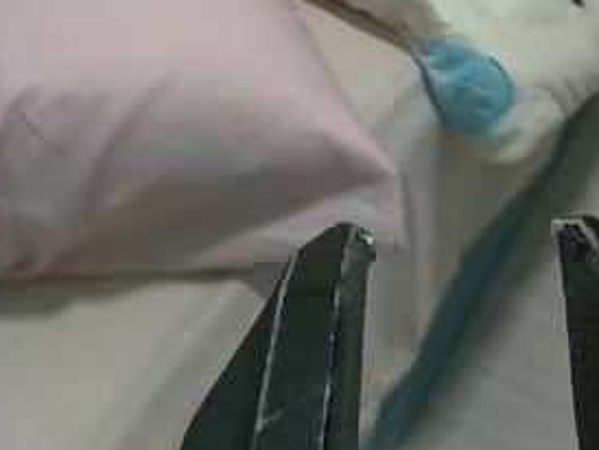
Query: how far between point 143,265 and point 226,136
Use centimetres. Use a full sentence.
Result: The distance of point 143,265 from point 226,136 is about 10.0 centimetres.
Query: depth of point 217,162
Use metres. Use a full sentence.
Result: Looking through the camera, point 217,162 is about 0.509 metres away.
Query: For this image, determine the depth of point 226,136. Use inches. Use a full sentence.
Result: Measured from the camera, point 226,136 is 19.9 inches away.
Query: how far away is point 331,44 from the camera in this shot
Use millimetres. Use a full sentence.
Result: The range from the camera to point 331,44 is 710 millimetres.
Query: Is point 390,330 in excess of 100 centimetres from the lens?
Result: no
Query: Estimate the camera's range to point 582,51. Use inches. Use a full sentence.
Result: Looking through the camera, point 582,51 is about 29.3 inches away.
